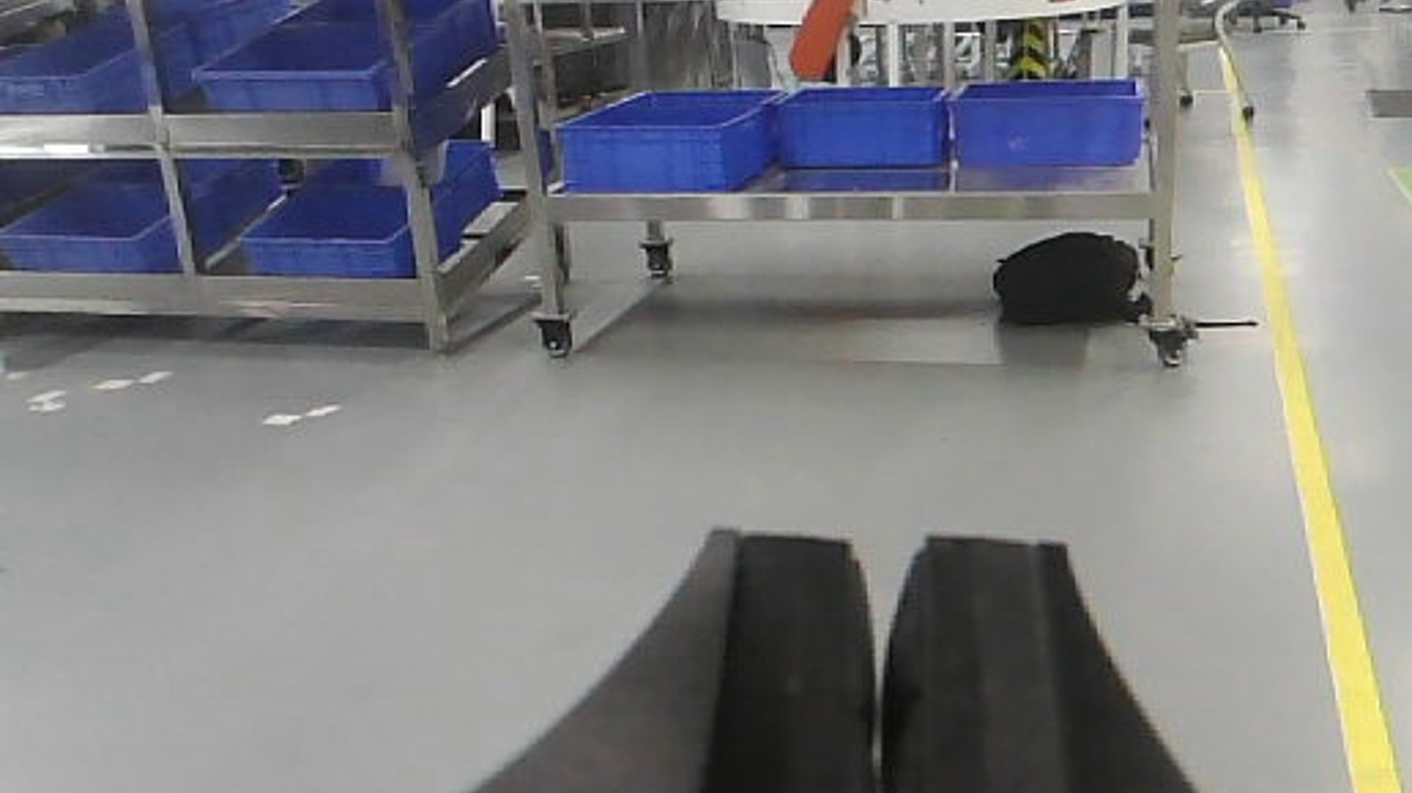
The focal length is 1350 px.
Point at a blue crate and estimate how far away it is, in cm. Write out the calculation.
Location: (652, 140)
Opposite edges: (562, 140), (775, 140)
Size in pixels = 775 - 562 = 213 px
Actual size ≈ 49.0 cm
Distance = focal length × actual size / size in pixels = 1350 × 49.0 / 213 = 310.6 cm
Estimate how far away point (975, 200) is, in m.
2.80
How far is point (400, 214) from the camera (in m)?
3.24
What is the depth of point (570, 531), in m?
2.19
